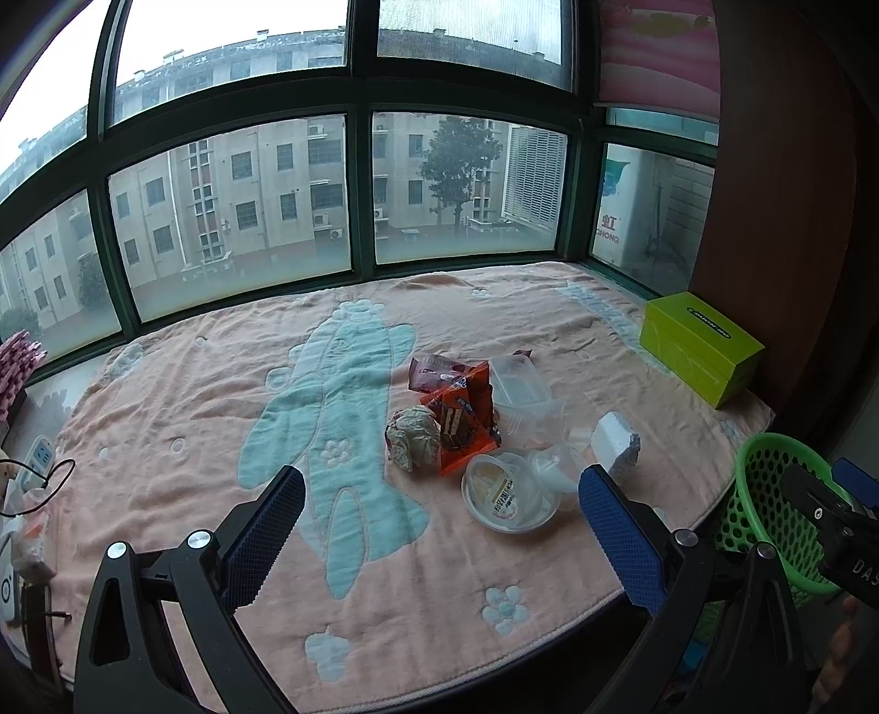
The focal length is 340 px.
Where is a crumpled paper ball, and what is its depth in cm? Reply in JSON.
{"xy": [412, 444], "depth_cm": 32.2}
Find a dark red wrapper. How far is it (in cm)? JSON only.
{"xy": [434, 371], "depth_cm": 43.4}
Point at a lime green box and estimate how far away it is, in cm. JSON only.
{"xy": [701, 346], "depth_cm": 40.9}
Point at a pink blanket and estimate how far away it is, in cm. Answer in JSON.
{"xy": [192, 396], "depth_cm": 41.1}
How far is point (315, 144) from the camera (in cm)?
55.8
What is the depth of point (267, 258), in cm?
66.7
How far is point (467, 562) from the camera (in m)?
0.255
